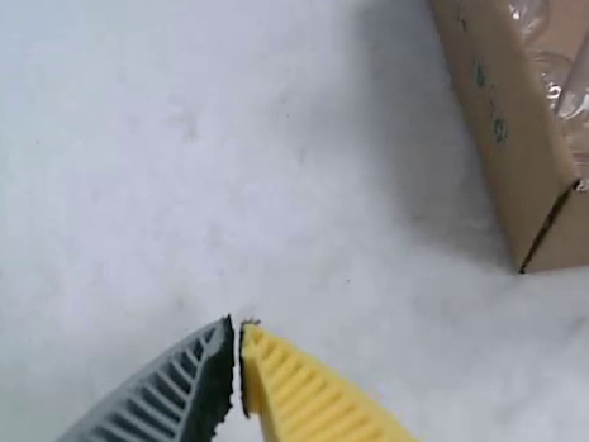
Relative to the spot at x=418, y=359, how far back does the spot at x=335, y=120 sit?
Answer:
2.3 in
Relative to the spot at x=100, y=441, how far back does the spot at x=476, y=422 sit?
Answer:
3.1 in
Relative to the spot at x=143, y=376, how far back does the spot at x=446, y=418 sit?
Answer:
2.4 in
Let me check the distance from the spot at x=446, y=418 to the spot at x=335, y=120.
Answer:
4.9 in
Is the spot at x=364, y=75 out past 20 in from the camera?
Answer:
No
